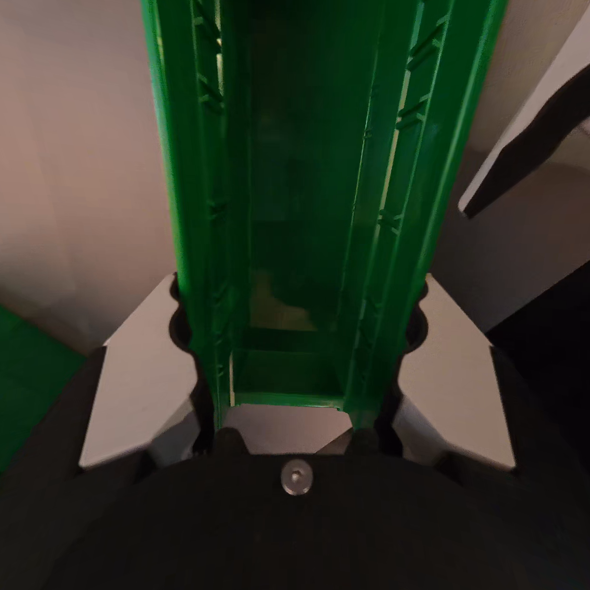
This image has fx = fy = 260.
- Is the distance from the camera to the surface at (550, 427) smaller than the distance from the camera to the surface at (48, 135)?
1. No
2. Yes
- 2. Yes
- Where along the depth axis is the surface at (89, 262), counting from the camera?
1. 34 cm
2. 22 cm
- 2. 22 cm
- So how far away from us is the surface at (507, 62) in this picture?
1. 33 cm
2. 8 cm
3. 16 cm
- 3. 16 cm
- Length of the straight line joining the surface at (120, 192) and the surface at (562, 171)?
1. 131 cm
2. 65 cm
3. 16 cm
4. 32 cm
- 4. 32 cm
